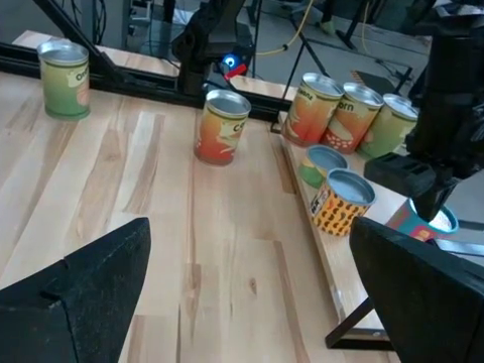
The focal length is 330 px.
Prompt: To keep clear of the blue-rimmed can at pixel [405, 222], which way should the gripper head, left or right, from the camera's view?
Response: left

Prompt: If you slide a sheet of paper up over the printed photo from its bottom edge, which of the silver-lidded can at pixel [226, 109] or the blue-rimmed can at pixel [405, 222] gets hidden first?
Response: the blue-rimmed can

